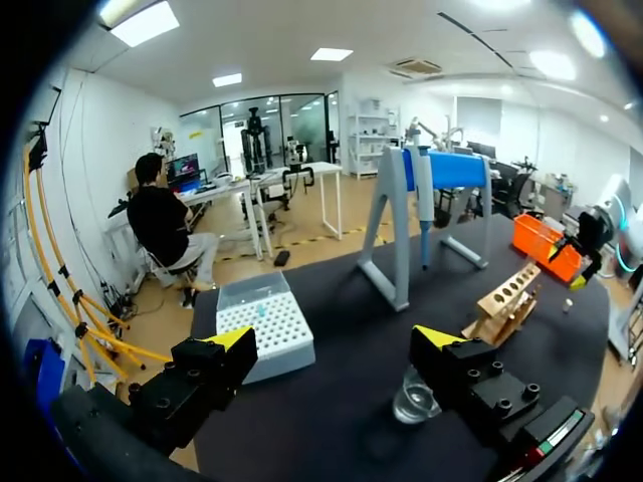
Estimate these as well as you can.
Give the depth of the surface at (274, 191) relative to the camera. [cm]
The depth is 296.1 centimetres.
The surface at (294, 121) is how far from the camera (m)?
About 4.831 metres from the camera.
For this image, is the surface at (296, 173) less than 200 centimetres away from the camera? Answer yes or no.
Yes.
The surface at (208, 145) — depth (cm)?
Its depth is about 428.7 centimetres.
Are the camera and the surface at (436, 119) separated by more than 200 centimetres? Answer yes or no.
Yes.
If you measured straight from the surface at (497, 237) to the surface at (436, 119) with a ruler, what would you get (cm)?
Looks like 574.1 centimetres.
